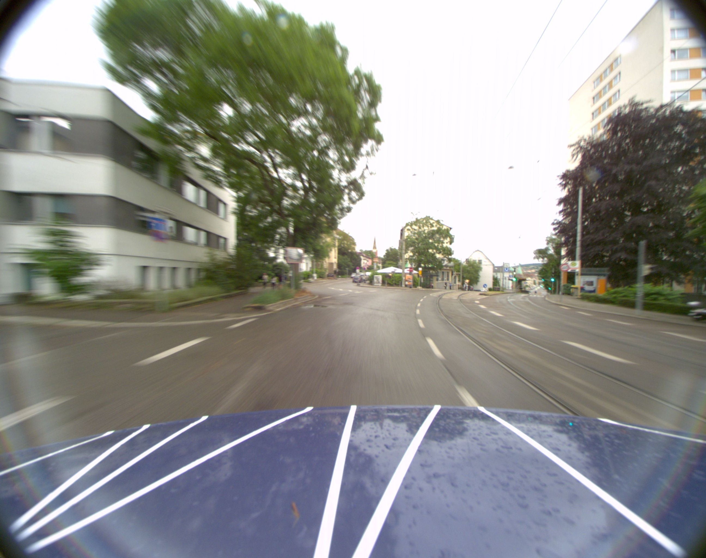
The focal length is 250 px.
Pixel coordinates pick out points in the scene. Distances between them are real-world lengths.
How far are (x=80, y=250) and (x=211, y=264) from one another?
40.6ft

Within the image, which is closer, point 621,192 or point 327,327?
point 327,327

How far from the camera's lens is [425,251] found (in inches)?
1787

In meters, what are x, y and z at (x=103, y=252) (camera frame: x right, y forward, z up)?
(-11.38, 11.27, 1.33)

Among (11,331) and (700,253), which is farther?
(700,253)

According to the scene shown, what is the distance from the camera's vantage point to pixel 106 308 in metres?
8.42

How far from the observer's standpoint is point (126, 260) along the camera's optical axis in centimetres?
1224

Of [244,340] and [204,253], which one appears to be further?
[204,253]

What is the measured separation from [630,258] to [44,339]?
41.9 metres

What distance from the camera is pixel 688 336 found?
27.9 feet

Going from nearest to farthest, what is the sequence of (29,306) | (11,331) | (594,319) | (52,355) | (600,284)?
1. (52,355)
2. (11,331)
3. (29,306)
4. (594,319)
5. (600,284)

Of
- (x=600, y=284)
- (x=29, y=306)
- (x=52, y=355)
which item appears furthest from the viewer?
(x=600, y=284)

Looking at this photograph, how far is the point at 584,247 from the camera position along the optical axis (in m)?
28.0

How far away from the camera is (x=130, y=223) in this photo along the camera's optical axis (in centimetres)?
1253

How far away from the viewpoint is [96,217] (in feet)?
36.8

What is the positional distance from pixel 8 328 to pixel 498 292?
31182 millimetres

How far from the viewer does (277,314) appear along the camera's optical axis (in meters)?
10.6

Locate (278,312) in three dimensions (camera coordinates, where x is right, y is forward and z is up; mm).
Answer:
(-3322, 10810, -1323)

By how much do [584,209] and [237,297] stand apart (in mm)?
37537

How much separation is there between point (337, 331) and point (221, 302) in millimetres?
9502

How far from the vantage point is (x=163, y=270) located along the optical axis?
15338mm

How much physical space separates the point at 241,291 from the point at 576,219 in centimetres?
3628

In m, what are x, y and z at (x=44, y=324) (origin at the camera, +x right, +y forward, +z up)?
(-8.49, 6.79, -1.18)
